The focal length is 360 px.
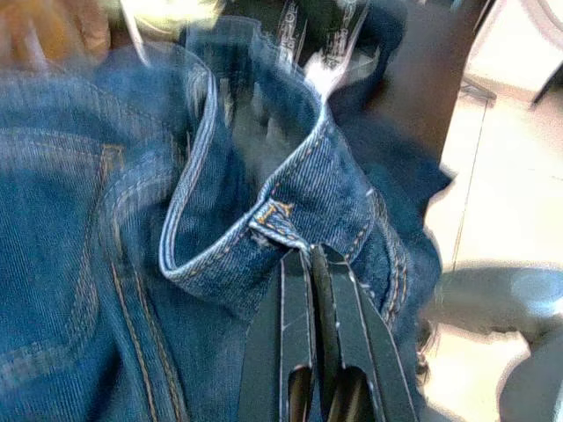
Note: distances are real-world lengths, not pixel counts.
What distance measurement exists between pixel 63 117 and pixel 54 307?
0.095m

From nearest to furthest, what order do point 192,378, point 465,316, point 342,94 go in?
point 192,378 < point 342,94 < point 465,316

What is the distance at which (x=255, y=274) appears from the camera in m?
0.110

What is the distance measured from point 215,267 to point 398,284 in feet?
0.241

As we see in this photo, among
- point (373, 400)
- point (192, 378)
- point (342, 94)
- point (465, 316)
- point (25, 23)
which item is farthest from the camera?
point (465, 316)

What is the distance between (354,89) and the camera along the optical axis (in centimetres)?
39.8

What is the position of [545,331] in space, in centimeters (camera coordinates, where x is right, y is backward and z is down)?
(28.9, -39.3, 13.1)

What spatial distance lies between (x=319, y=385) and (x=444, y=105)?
447 mm

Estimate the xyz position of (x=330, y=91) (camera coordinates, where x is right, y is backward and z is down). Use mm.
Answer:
(46, -358, -121)

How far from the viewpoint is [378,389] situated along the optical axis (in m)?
0.063

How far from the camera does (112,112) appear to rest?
0.612 feet

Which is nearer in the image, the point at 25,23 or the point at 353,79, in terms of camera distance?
the point at 25,23

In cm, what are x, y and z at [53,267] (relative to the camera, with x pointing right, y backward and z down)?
(-10.8, -16.6, 2.6)

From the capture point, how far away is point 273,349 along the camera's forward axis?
69mm

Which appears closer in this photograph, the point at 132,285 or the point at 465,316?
the point at 132,285

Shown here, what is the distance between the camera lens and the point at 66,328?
0.159 metres

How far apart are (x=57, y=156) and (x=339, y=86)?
29.5 cm

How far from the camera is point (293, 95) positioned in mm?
163

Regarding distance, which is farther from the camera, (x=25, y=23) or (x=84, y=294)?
(x=25, y=23)

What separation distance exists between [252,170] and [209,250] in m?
0.090

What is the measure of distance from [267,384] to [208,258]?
0.047 m

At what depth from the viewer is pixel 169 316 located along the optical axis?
0.489 feet

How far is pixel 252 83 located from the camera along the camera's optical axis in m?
0.192
